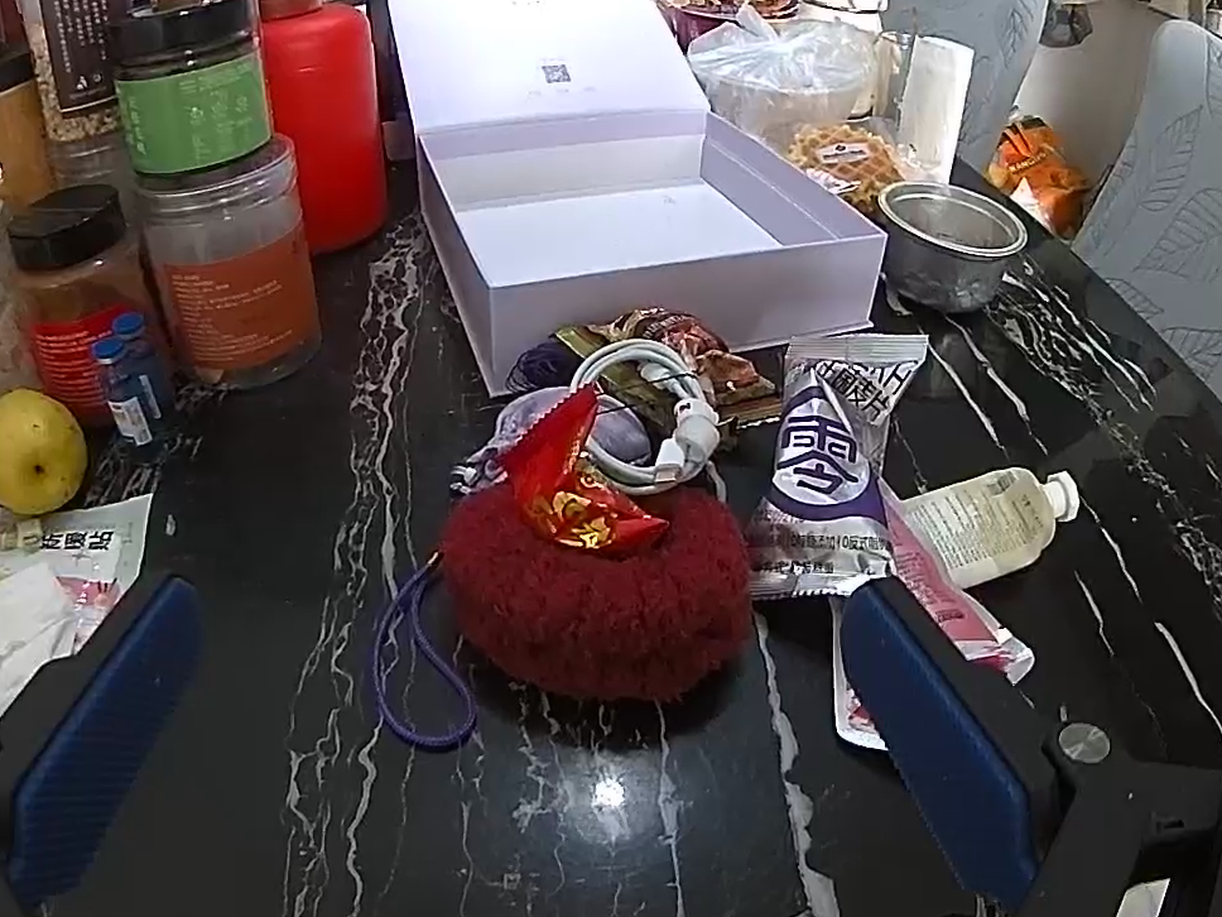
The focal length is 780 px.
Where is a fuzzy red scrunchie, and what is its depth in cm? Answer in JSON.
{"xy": [569, 622], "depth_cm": 21.5}
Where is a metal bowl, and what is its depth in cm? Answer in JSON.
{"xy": [934, 245], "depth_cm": 39.0}
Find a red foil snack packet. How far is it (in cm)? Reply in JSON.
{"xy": [569, 508], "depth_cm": 23.3}
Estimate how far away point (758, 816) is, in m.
0.196
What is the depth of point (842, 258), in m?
0.381
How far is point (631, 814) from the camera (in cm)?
20.0
